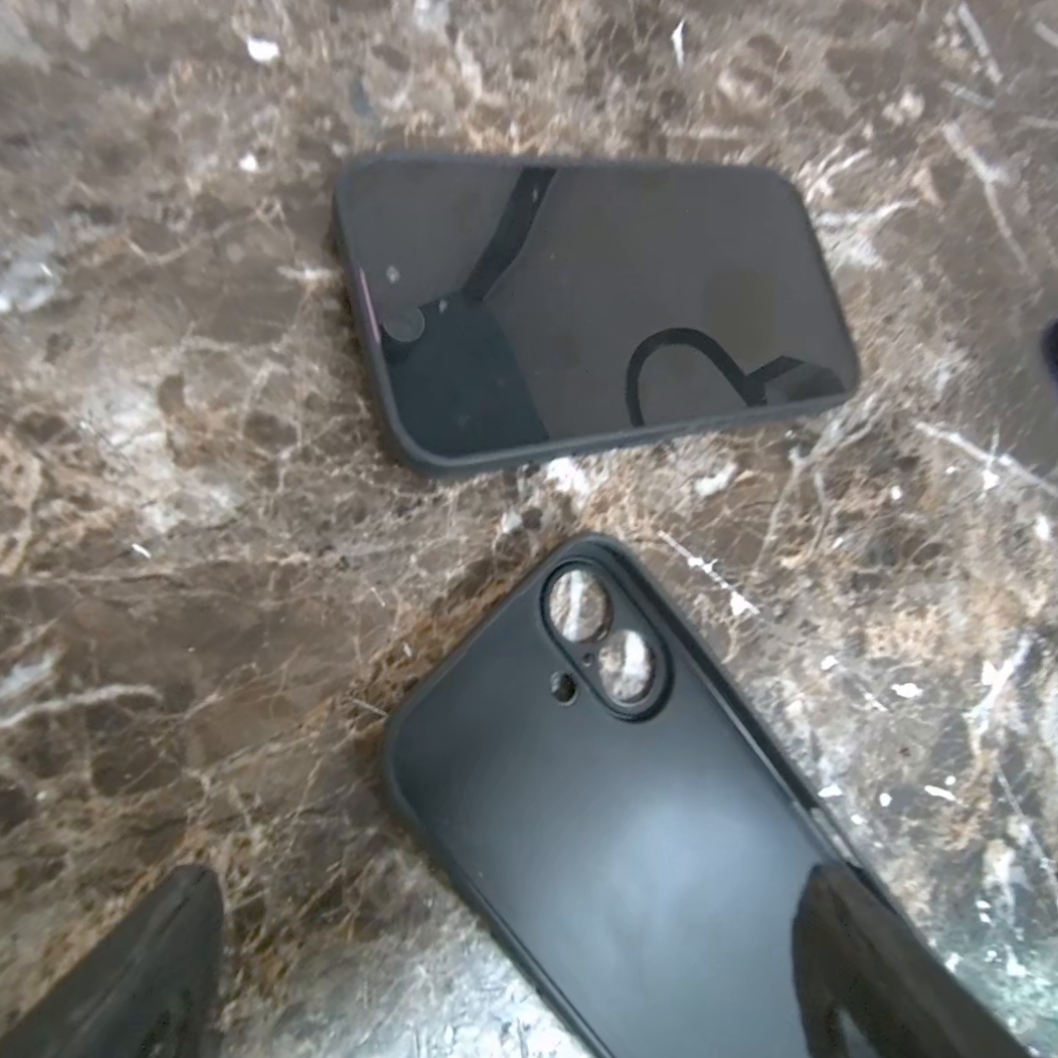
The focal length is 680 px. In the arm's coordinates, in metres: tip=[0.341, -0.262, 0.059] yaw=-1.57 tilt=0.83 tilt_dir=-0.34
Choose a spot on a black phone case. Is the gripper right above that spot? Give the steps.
Black phone case: at (445, 467)
Going straight down, the gripper lands at: (418, 863)
Gap right in the picture ≈ 0.000 m
Gap up in the picture ≈ 0.075 m
Picture right, in the arm's axes = (cos(yaw), sin(yaw)) = (cos(-1.57), sin(-1.57)) = (0.001, -1.000)
Picture up, in the arm's axes = (-sin(yaw), cos(yaw)) = (1.000, 0.001)
Move = gap right × picture right + gap up × picture up = 0.000 × (0.001, -1.000) + 0.075 × (1.000, 0.001) = (0.075, 0.000) m
New position = tip + move = (0.341, -0.262) + (0.075, 0.000) = (0.416, -0.262) m
Length of the move = √(0.075² + 0.000²) = 0.075 m
Lined up (within 0.02 m)? 0.075 ≥ 0.02, so no
